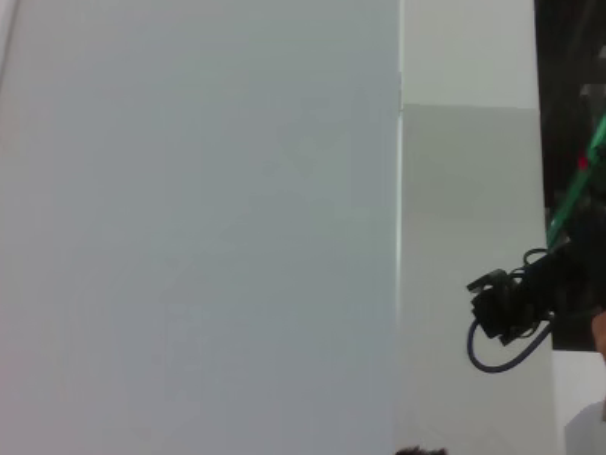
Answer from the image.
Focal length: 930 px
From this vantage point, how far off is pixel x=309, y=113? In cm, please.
84.0
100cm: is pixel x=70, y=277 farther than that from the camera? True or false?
false
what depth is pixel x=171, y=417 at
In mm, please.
729
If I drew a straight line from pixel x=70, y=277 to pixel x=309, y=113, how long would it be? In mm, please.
251
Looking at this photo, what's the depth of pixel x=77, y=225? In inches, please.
31.0
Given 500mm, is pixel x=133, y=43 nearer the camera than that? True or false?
false
